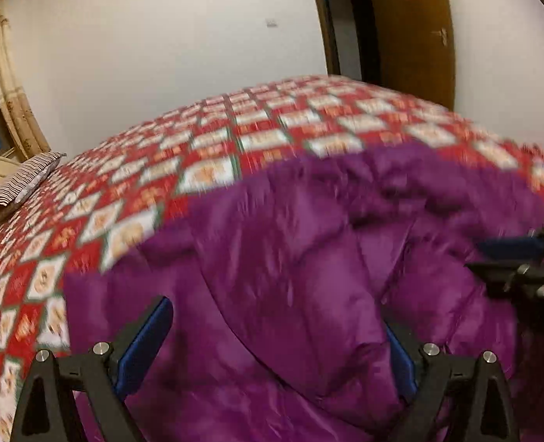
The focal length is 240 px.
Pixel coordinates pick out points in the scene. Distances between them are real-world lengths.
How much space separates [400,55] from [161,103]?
7.071 feet

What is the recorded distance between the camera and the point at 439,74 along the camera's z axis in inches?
51.68

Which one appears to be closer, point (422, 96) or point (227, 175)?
point (227, 175)

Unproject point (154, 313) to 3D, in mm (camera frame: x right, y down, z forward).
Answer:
(-52, 41, 91)

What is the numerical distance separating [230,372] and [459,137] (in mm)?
489

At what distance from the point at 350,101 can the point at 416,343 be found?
1.933 ft

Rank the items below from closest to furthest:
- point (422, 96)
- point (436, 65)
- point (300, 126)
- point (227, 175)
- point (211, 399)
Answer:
point (211, 399) < point (227, 175) < point (300, 126) < point (436, 65) < point (422, 96)

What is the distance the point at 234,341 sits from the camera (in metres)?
0.116

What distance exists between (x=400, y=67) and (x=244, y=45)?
1.432 meters

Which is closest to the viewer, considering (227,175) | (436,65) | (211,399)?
(211,399)

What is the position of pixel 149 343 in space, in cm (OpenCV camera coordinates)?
(-5.1, 5.0, 7.9)

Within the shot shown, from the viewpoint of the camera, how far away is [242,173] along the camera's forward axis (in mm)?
318

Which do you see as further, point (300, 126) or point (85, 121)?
point (85, 121)

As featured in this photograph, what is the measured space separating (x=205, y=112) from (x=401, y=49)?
80.59 inches

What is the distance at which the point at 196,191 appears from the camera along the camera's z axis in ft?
1.002

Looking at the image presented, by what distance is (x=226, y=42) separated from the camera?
57.91 inches

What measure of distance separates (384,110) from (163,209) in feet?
1.575

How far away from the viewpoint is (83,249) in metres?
0.265

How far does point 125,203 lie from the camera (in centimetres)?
33.5

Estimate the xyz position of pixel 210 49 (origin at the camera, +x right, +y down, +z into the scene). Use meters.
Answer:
(-0.464, -1.343, 1.468)

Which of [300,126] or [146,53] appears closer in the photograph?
[300,126]

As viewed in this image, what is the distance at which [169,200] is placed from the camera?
0.303 meters

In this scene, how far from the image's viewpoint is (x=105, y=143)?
2.875ft
